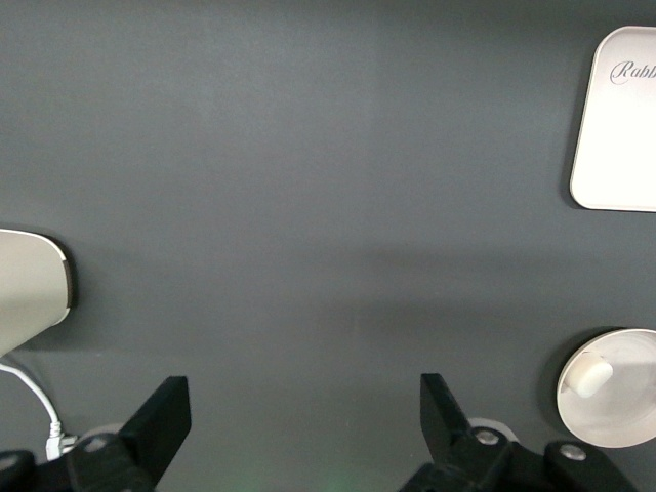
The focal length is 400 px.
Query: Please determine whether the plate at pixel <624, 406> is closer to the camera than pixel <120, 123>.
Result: no
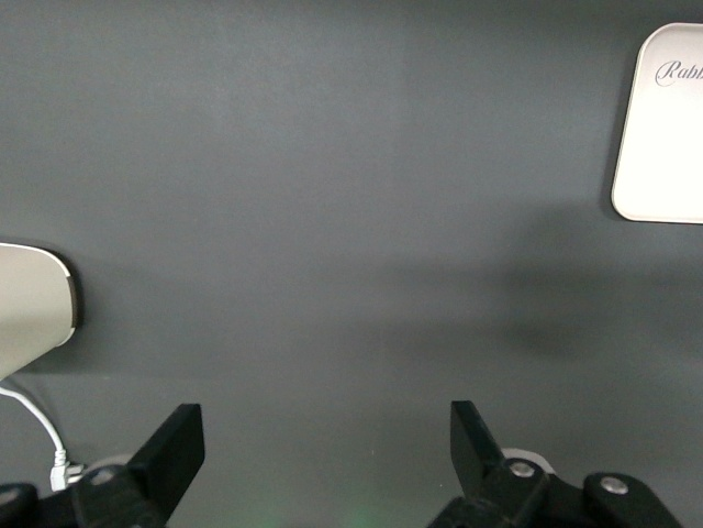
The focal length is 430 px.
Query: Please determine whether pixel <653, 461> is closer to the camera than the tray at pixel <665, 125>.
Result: no
